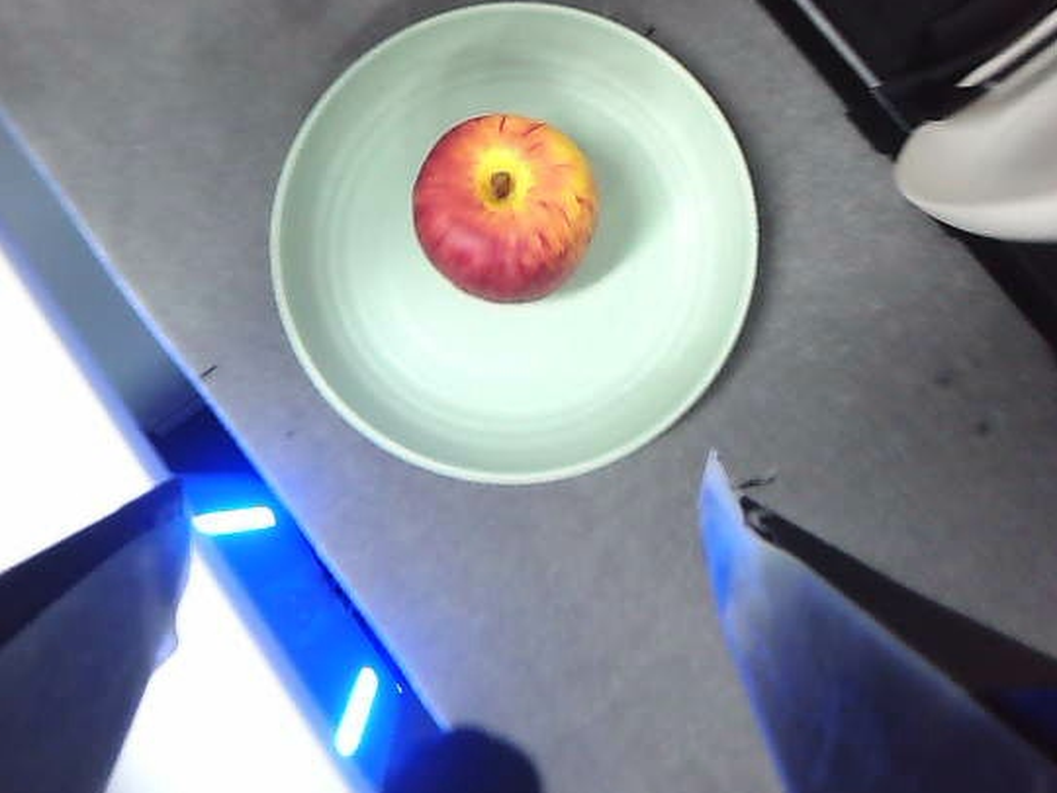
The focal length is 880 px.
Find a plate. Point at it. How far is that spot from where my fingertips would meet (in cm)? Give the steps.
Where the fingertips would meet: at (451, 504), depth ≈ 13.4 cm
Plate: at (478, 390), depth ≈ 38.1 cm
Ahead = object depth − fingertip depth = 38.1 − 13.4 = 24.7 cm
Right of the fingertips ≈ 1.2 cm
Down from the fingertips ≈ -0.1 cm
Distance = √(ahead² + right² + down²) = √(24.7² + 1.2² + (-0.1)²) = 24.7 cm
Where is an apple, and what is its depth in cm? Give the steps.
Location: (504, 198)
Edge pixels: (505, 114), (505, 300)
Size in the image = 300 − 114 = 186 px
Actual size ≈ 6.8 cm
Depth = focal length × actual size / size in the image = 880 × 6.8 / 186 = 32.2 cm
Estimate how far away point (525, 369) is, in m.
0.38
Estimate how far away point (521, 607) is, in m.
0.38
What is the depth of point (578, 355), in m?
0.38
